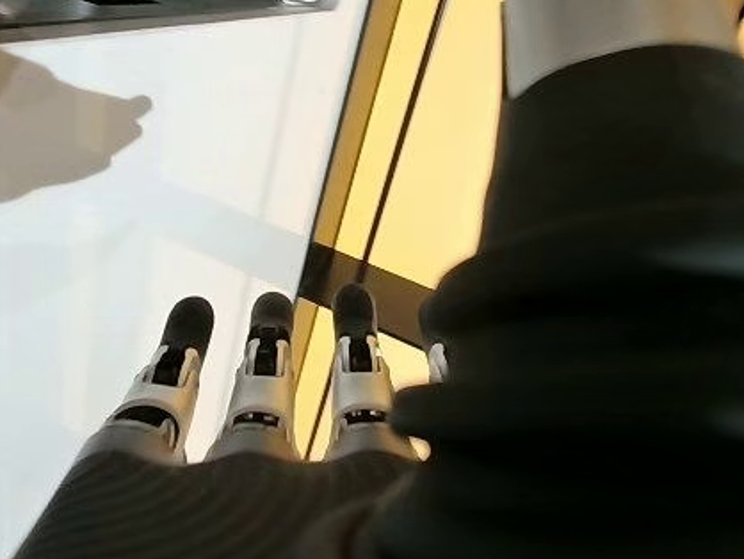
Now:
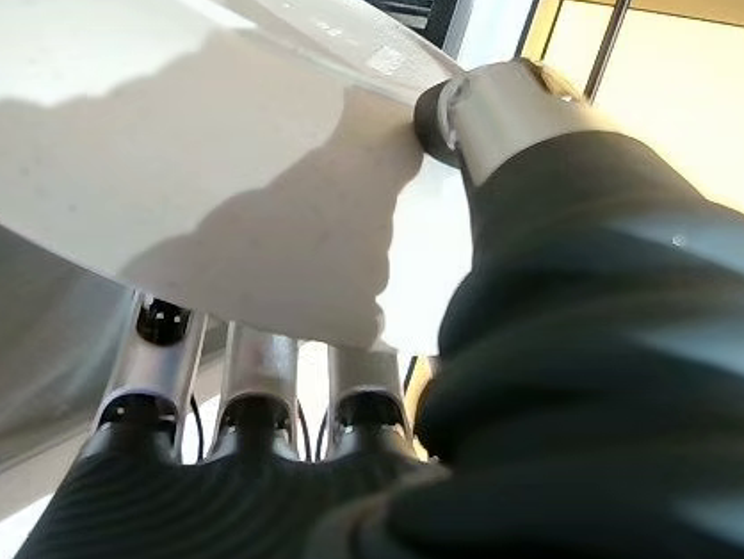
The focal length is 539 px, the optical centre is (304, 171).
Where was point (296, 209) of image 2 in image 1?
out of view
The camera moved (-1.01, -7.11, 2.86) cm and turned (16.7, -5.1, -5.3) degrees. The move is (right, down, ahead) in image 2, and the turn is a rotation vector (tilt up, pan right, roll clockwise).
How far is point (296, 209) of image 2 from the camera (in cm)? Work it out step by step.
In image 1: out of view, so can't triangulate
Estimated depth ≈ 8.7 cm
